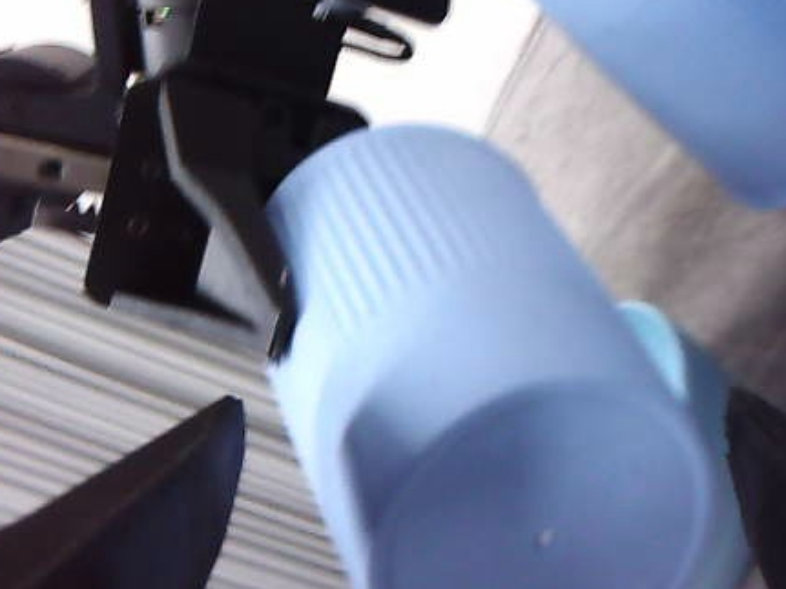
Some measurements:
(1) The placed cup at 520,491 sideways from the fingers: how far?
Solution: Approximately 0.5 cm to the right.
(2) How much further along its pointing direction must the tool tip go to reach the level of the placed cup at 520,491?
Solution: That'd be 0.9 cm.
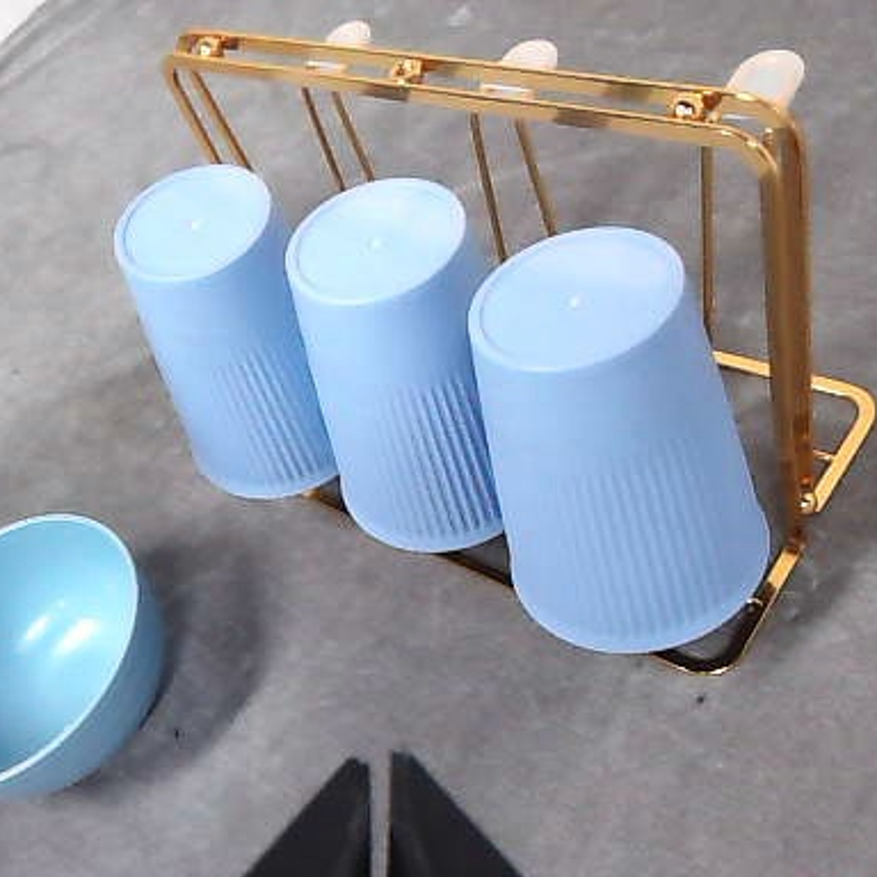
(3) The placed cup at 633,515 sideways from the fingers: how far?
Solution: Approximately 6.8 cm to the right.
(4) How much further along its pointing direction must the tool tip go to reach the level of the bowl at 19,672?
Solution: That'd be 29.8 cm.
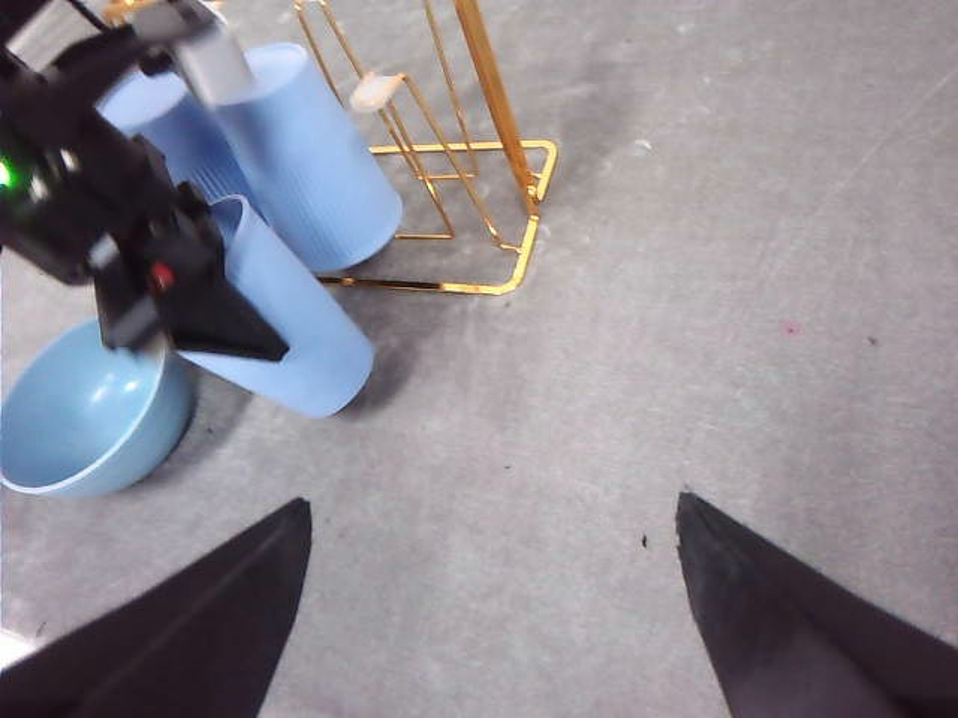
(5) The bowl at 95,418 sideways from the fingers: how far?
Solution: Approximately 26.2 cm to the left.
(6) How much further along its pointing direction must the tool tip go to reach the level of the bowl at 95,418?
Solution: That'd be 30.0 cm.
